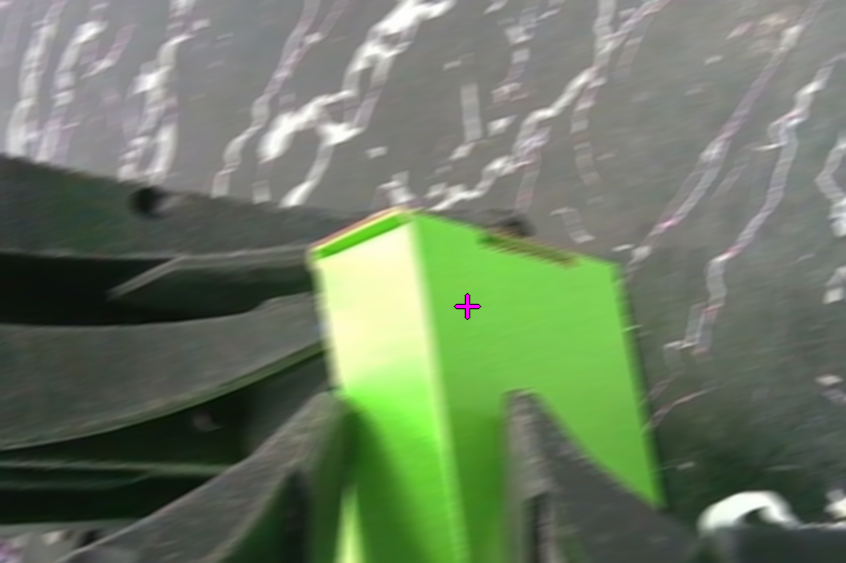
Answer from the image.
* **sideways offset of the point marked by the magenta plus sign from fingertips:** right by 0.008 m
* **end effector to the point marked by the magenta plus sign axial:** 0.016 m
